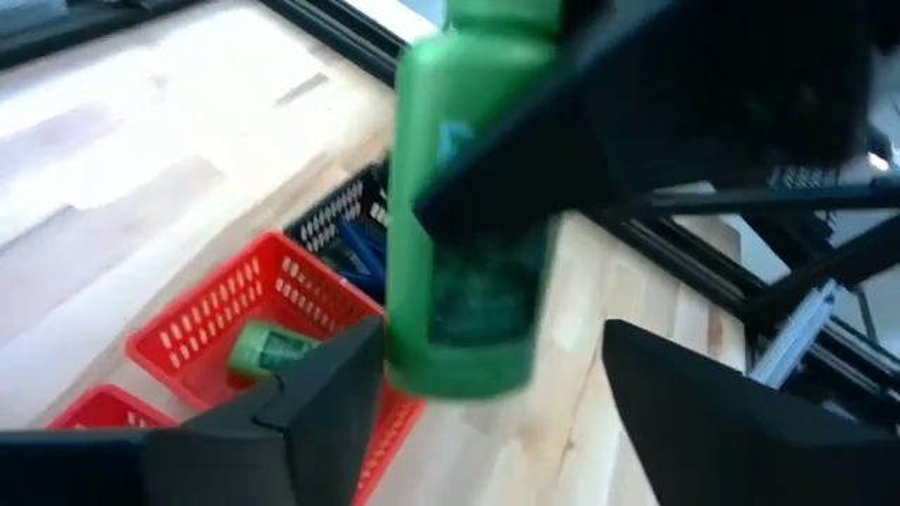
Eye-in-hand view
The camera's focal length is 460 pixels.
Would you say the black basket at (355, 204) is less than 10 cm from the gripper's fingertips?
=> no
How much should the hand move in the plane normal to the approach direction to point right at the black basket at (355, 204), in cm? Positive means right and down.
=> -9.5, 3.5
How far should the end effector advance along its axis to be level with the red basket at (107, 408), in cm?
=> 8.6
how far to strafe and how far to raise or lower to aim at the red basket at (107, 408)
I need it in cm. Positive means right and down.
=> -18.1, 9.1
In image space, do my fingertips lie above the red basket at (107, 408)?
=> yes
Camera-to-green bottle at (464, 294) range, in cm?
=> 10.2
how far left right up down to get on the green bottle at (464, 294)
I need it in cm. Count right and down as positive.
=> -0.8, -1.3
